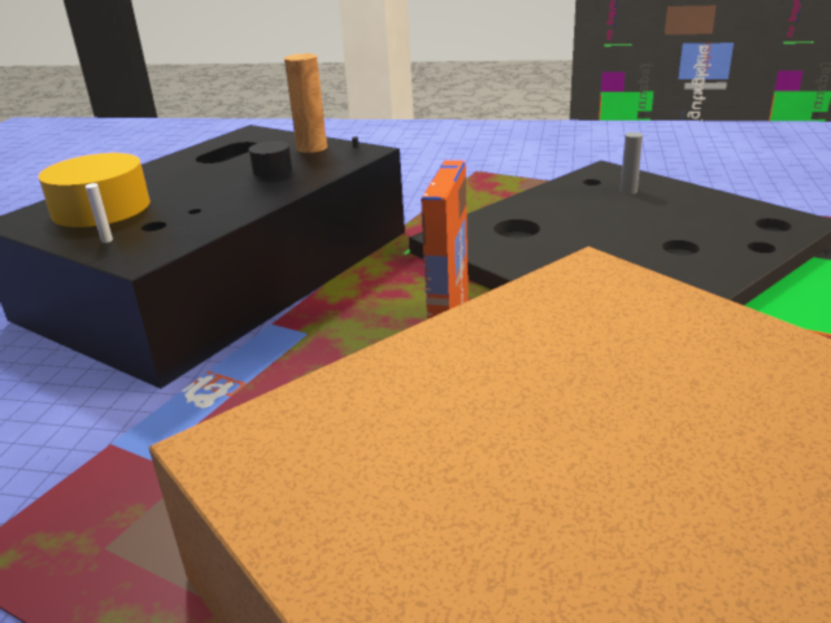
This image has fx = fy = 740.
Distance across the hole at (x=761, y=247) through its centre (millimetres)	15
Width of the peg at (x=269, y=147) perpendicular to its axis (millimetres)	23
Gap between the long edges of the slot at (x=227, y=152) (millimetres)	24
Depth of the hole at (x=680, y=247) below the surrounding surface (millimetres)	6
